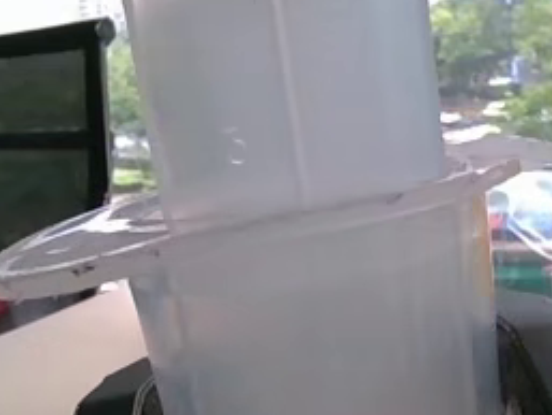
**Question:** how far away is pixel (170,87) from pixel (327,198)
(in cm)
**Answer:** 1.7 cm

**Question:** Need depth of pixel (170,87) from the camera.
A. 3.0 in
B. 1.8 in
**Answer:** A. 3.0 in

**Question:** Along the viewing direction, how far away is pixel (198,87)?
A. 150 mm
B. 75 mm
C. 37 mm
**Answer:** B. 75 mm

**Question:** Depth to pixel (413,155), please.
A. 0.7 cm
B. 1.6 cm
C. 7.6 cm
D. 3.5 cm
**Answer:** C. 7.6 cm

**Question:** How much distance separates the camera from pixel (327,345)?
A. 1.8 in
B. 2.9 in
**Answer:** B. 2.9 in

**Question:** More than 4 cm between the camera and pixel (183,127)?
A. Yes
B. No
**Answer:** A. Yes

